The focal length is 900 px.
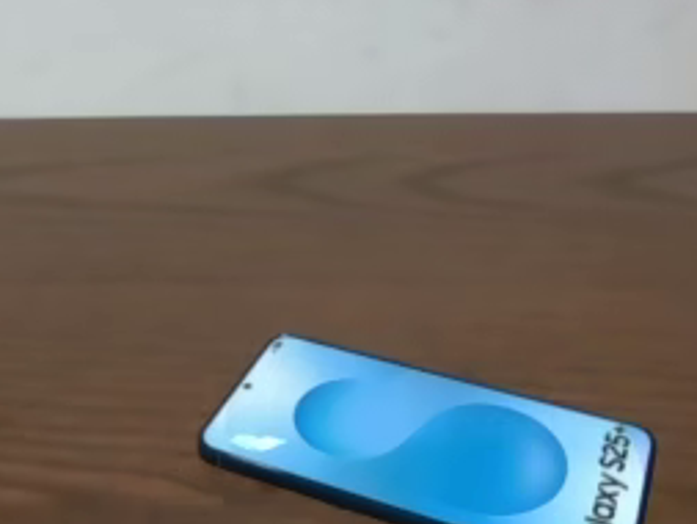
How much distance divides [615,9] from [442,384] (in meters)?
0.327

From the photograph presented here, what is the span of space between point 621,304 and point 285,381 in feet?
0.538

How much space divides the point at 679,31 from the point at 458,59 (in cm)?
14.0

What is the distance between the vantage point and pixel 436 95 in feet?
1.972

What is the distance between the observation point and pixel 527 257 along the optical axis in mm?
450

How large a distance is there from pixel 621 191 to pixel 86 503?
13.42 inches

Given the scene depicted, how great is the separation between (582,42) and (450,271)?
22.9cm

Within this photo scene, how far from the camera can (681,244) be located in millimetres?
465

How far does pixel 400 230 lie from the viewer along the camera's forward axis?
474mm

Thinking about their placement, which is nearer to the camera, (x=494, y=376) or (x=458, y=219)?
(x=494, y=376)

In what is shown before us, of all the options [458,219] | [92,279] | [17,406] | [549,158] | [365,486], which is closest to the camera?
[365,486]

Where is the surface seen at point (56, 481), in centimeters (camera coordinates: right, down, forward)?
(-10.7, 8.0, 31.8)

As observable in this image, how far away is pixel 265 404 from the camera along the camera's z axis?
0.349m

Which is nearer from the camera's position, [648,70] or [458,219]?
[458,219]

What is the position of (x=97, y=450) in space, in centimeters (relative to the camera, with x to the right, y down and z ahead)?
(-9.5, 7.2, 33.3)

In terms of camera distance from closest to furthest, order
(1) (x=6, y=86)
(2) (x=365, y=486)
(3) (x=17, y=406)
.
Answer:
(2) (x=365, y=486)
(3) (x=17, y=406)
(1) (x=6, y=86)

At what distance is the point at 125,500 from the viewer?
0.311 m

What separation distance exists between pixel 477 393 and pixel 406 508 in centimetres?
6.8

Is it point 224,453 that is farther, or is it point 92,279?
point 92,279

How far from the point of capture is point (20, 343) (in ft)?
1.276

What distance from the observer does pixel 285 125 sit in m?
0.591

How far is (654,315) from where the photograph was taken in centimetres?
41.0

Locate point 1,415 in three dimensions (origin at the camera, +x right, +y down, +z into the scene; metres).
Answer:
(-0.139, 0.061, 0.348)
